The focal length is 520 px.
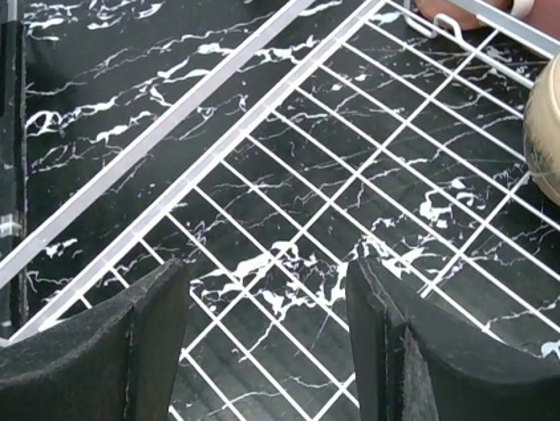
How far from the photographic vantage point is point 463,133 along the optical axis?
1.291ft

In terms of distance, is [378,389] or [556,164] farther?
[556,164]

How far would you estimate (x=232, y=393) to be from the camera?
34.7cm

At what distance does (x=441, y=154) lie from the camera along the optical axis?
1.279ft

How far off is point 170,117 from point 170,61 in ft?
0.623

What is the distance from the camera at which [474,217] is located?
36.4 cm

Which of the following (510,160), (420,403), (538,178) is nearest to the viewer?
(420,403)

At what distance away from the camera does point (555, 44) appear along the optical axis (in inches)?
13.57

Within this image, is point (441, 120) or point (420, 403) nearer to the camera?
point (420, 403)

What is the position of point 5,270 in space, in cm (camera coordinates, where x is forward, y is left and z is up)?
(29.9, 15.5, -3.4)

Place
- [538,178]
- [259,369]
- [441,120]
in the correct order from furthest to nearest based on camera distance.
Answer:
[441,120] → [259,369] → [538,178]

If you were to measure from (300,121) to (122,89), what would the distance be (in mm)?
175

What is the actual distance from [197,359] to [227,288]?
0.174ft

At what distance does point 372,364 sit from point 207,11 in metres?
0.458

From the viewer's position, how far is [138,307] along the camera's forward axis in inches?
4.20

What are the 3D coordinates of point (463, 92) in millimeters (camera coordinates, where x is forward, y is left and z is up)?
(409, -146, 94)

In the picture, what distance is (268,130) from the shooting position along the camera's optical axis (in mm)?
431

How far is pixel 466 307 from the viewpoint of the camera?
0.340m

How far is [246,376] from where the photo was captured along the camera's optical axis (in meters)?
0.351

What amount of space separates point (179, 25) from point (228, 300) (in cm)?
28.0

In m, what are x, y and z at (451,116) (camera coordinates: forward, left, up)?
(0.402, -0.134, 0.073)

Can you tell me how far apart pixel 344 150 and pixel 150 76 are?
200 mm

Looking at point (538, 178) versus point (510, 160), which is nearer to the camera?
point (538, 178)
